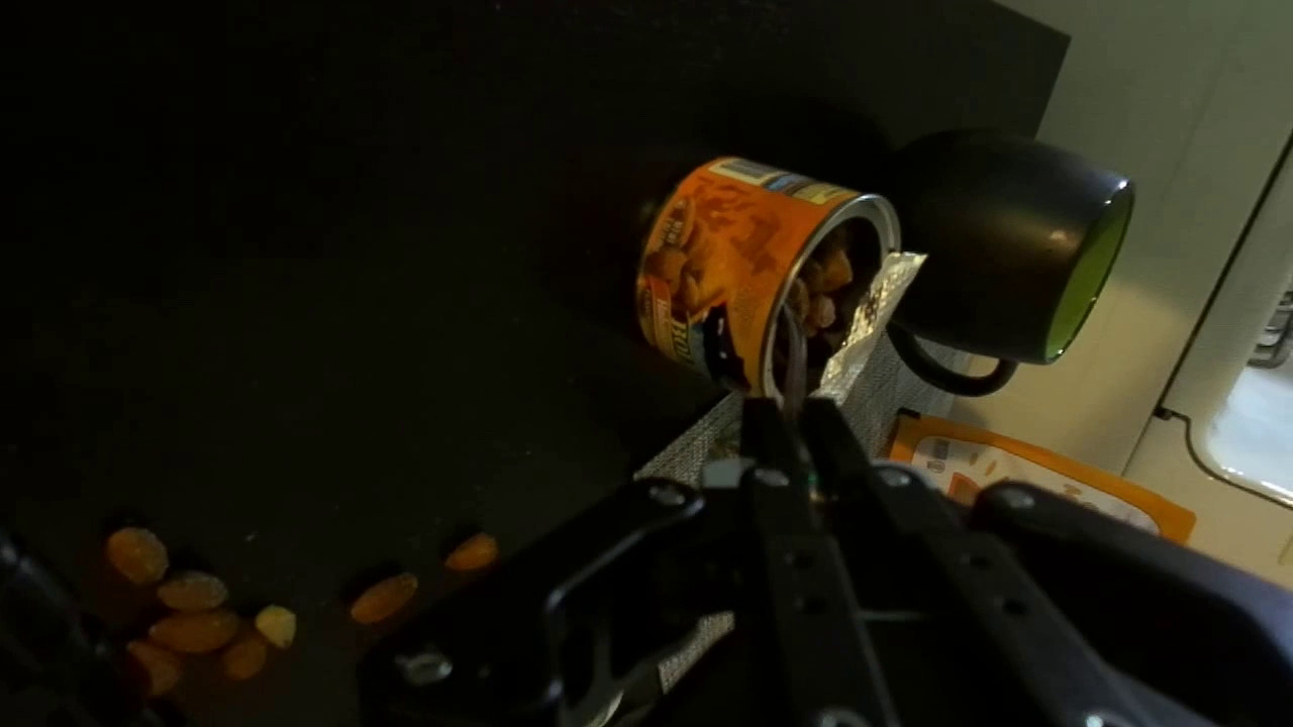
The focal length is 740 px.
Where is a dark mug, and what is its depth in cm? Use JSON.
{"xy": [1016, 215], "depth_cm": 31.6}
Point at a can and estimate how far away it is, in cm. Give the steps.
Position in the image: (748, 215)
Edge pixels: (704, 374), (805, 177)
Size in the image = √((805 − 704)² + (374 − 177)²) = 221 px
True size ≈ 7.3 cm
Depth = focal length × true size ÷ size in the image = 740 × 7.3 ÷ 221 = 24.4 cm
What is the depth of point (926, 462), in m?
0.536
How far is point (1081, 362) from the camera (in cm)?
65.4
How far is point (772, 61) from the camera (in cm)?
28.1
